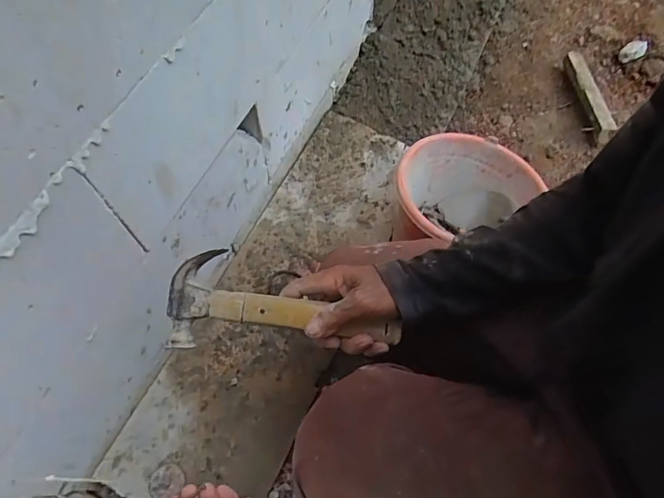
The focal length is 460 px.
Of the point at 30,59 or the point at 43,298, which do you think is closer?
the point at 30,59

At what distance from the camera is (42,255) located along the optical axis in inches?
17.19

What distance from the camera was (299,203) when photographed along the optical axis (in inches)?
36.18

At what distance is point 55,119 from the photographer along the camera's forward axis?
39.8cm

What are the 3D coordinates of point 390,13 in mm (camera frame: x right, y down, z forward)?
(146, -587, 1154)

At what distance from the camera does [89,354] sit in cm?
56.7

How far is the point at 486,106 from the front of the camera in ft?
3.778

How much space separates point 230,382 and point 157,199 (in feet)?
1.131

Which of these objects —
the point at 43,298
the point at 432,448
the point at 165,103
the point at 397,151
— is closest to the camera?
the point at 432,448

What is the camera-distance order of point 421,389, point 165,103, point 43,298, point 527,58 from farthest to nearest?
point 527,58
point 165,103
point 43,298
point 421,389

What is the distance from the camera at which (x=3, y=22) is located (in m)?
0.325

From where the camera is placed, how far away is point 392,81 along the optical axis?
1.070 m

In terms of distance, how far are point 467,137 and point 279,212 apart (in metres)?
0.375

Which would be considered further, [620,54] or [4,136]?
[620,54]

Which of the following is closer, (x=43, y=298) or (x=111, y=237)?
(x=43, y=298)

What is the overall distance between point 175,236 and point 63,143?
24.9 cm

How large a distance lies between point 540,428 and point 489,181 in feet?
1.940

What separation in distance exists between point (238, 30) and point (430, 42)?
27.81 inches

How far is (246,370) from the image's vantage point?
0.779 m

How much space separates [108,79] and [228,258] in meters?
0.442

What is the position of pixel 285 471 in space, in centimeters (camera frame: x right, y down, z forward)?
(-7.2, 34.8, 72.3)

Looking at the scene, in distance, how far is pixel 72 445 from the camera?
0.620 m

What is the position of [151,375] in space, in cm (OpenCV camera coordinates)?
(-29.3, 20.6, 75.3)
